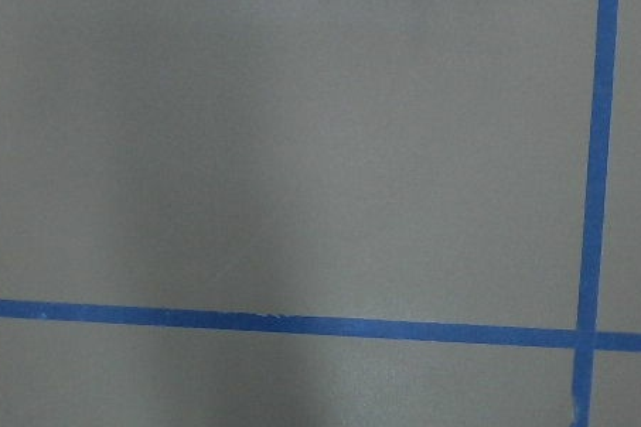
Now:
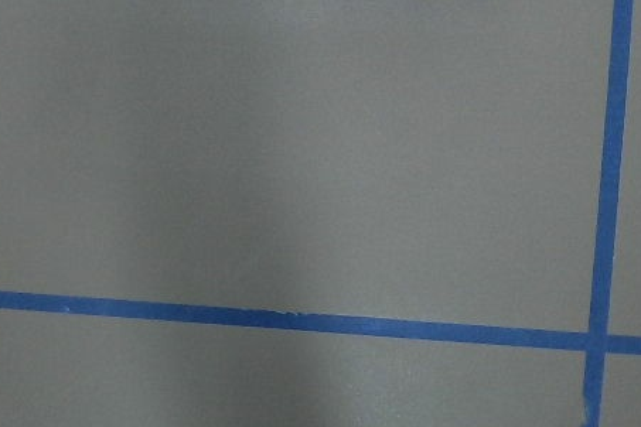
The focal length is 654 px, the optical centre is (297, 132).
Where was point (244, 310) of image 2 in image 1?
[225, 313]
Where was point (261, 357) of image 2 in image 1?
[243, 360]
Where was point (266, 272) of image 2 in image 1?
[247, 274]
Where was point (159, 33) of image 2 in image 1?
[131, 30]
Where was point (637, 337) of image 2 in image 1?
[626, 333]
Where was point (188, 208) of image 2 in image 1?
[166, 210]
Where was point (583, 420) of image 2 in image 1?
[572, 419]
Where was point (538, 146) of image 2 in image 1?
[523, 140]
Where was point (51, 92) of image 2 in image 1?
[22, 93]
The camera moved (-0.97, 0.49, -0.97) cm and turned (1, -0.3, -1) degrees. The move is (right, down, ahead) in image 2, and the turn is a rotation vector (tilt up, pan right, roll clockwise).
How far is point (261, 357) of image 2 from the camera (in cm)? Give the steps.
Same point in image 1: (243, 360)
Lens distortion: small
Without the rotation = (243, 360) rotated by (-1, 0.3, 1) degrees = (242, 372)
Shift in x = 242 - 261 = -19 px
Pixels from centre = 242 - 297 = -55 px
Depth = (focal length * move right - pixels from centre * move ahead) / shift = (654 * (-0.97) - (-55) * (-0.97)) / (-19) = (-634.38 - 53.35) / (-19) = -687.73 / (-19) = 36.2 cm
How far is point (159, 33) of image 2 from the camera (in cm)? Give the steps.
Same point in image 1: (131, 30)
Lens distortion: small
Without the rotation = (131, 30) rotated by (-1, 0.3, 1) degrees = (137, 39)
Shift in x = 137 - 159 = -22 px
Pixels from centre = 137 - 297 = -160 px
Depth = (focal length * move right - pixels from centre * move ahead) / shift = (654 * (-0.97) - (-160) * (-0.97)) / (-22) = (-634.38 - 155.2) / (-22) = -789.58 / (-22) = 35.9 cm
